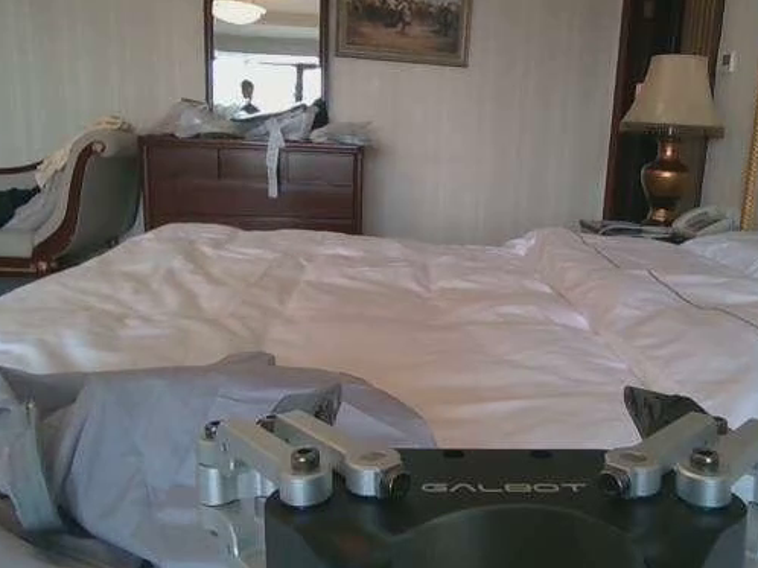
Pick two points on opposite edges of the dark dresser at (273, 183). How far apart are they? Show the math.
Real size ~ 115.2 cm
Edges: (144, 181), (361, 186)
Size in the image = sqrt((361 - 144)**2 + (186 - 181)**2) = 217 px
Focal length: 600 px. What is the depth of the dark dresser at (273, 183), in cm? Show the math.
Depth = focal length * real size / size in the image = 600 * 115.2 / 217 = 318.5 cm
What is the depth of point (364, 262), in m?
1.486
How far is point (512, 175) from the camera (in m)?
3.885
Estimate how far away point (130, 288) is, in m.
1.109
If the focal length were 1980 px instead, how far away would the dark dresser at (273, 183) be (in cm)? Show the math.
Depth = focal length * real size / size in the image = 1980 * 115.2 / 217 = 1051.1 cm
